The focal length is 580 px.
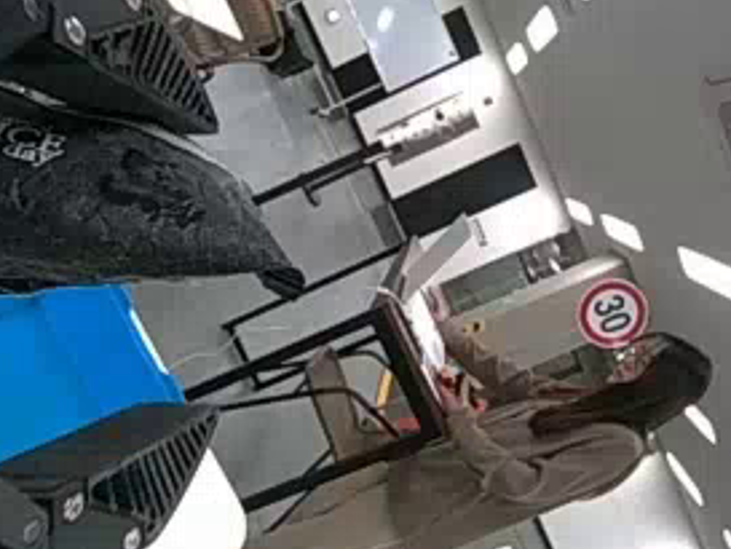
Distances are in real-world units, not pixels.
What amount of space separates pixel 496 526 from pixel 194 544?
0.91m

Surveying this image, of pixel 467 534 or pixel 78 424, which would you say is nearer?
pixel 78 424

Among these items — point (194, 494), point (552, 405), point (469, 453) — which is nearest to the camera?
point (194, 494)

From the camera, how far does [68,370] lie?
62.9cm

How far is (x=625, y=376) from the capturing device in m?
1.40

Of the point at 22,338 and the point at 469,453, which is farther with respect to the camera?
the point at 469,453

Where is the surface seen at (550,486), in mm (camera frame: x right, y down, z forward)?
(431, 493, 1322)

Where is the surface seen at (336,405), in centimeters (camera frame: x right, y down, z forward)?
(-10.5, 49.7, 223.1)

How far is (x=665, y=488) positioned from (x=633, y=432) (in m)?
8.36

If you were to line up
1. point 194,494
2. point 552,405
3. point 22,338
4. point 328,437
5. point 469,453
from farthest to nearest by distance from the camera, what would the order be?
point 328,437 → point 552,405 → point 469,453 → point 194,494 → point 22,338

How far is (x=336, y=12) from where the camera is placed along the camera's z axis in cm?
590.8

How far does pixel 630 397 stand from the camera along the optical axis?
1353 millimetres

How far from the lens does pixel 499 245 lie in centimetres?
690.3

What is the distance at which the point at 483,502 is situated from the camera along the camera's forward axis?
4.451ft

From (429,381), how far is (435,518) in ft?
1.14

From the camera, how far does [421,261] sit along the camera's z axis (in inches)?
65.29

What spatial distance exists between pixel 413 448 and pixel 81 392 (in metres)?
0.88

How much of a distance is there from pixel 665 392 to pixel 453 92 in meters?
5.62

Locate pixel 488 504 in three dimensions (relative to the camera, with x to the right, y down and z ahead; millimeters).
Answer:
(293, 544, 1356)

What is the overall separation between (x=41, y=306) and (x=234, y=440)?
216.3 cm

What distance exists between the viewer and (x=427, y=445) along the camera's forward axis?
4.540 feet

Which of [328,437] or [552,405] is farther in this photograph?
[328,437]

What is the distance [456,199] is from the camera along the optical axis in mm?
6804
